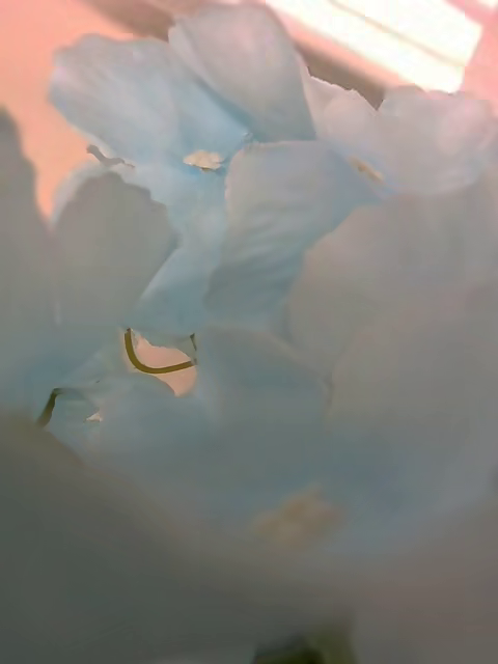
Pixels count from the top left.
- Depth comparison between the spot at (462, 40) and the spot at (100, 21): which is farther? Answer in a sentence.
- The spot at (100, 21) is farther.
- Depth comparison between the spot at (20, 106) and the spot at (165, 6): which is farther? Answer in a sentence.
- The spot at (20, 106) is farther.
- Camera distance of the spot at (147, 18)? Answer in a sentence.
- It's 144 mm away.
